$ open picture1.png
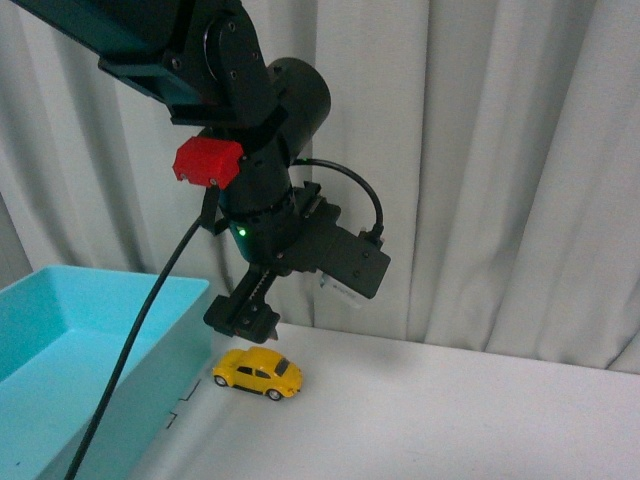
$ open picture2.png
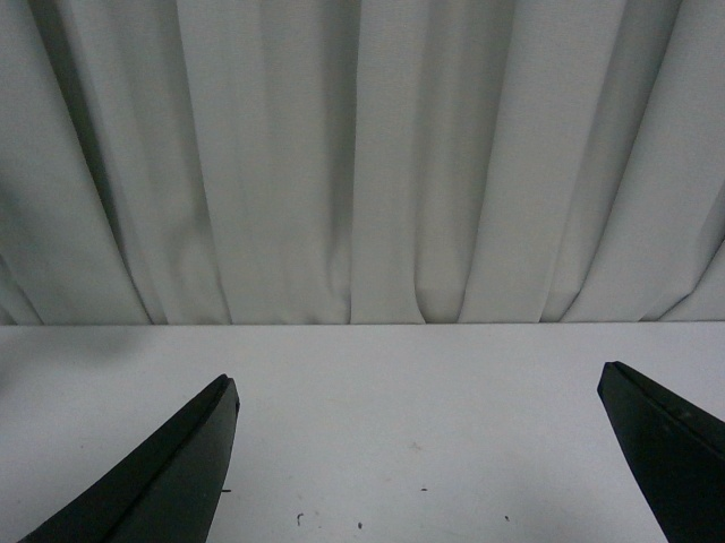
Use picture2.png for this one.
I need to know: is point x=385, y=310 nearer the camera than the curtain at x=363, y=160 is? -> no
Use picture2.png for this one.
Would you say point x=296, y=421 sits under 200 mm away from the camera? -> no
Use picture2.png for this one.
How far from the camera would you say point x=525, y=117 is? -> It's 375 mm away.
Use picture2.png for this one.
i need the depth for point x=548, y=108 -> It's 370 mm away.
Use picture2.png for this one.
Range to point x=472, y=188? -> Point x=472, y=188 sits about 440 mm away.
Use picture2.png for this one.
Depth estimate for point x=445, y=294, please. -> That's 523 mm.
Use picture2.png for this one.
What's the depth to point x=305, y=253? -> It's about 487 mm away.
